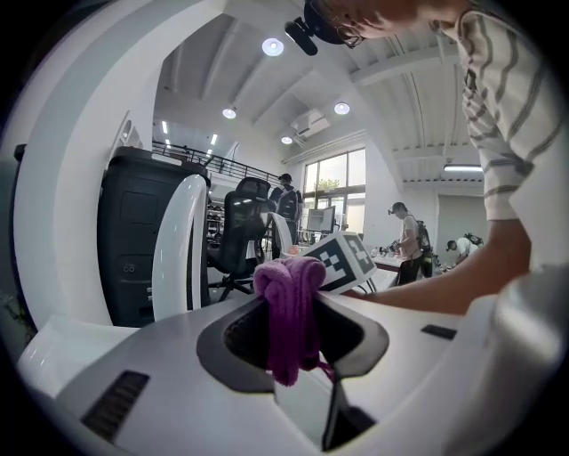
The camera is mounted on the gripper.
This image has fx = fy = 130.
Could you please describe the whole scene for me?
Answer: This is a wide, fisheye view of a bright indoor workspace with white walls, ceiling lights and a large window. A purple cloth is held at the gripper in the foreground, and a person in a striped shirt leans in from the right. Behind them are a black office chair, a large dark case or cabinet, a black-and-white patterned marker and several other people.
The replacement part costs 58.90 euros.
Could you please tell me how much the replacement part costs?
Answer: 58.90 euros
Does the cloth @ column 290, row 311 appear closer to the camera than the point at column 191, row 154 in this picture?
Answer: yes
Find the real distance, not the image one, between the cloth @ column 290, row 311 and the point at column 329, row 207. Answer in a sentence.
Answer: The 3D distance between the cloth @ column 290, row 311 and the point at column 329, row 207 comes to 2.26 m.
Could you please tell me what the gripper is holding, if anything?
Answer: The gripper appears to be holding a folded purple cloth.
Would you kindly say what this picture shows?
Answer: It shows a fisheye view from a gripper with a purple cloth in a white, well-lit workspace where several people are present.
What's the distance to the point at column 298, row 325 from the camera position? Answer in a sentence.
Answer: The range from the camera to the point at column 298, row 325 is 0.09 m.
